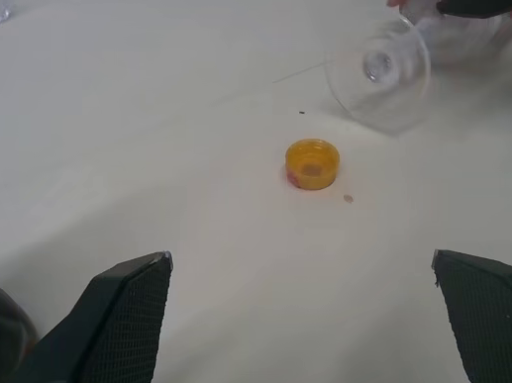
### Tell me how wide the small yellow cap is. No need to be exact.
~1 inch

